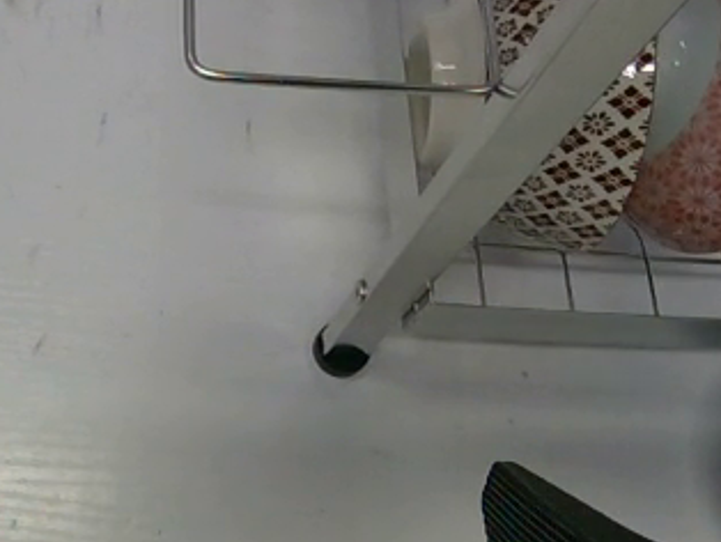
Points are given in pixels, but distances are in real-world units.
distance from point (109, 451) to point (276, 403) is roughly 7 centimetres
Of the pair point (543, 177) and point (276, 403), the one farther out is point (276, 403).
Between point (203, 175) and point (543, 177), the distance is 16 centimetres.
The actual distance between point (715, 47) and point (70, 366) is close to 25 centimetres.
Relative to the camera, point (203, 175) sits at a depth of 39 centimetres.
